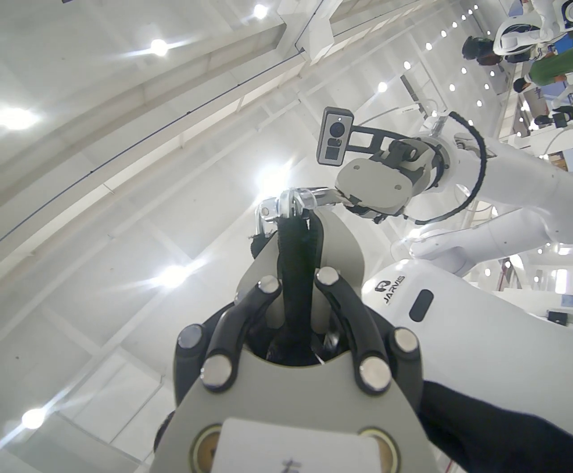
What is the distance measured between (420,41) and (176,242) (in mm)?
7395

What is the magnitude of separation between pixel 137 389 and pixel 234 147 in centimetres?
398.4

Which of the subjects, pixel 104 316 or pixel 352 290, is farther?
pixel 104 316

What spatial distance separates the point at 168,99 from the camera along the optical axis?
10.285ft

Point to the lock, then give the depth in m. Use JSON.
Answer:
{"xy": [280, 207], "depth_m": 0.109}

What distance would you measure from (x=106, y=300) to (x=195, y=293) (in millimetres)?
1234

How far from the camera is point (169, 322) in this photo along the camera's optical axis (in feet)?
9.651

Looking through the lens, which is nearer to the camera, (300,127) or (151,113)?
(151,113)

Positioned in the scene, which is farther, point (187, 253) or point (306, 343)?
point (187, 253)

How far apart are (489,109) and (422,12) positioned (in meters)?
3.301

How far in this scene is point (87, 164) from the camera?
8.794ft

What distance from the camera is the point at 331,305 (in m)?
0.081

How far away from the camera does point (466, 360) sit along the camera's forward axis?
0.967ft

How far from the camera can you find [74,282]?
2670mm

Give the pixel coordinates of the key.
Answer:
(322, 195)

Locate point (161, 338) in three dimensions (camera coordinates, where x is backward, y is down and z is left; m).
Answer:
(-2.897, 1.642, 1.878)

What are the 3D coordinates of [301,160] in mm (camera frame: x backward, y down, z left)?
(-3888, -1174, -182)

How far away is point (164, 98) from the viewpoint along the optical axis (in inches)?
122.94

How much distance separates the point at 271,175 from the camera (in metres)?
3.672
